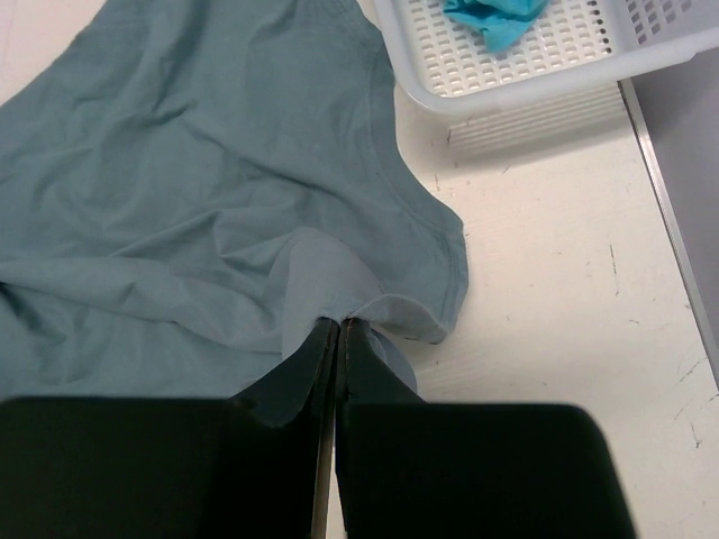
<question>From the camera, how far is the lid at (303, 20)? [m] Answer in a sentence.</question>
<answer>I'd need a view that shows the lid, and this one doesn't.</answer>
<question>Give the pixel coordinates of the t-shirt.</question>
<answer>(201, 213)</answer>
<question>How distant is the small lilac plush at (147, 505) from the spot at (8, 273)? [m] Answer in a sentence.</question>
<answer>I can't find the small lilac plush in this picture.</answer>
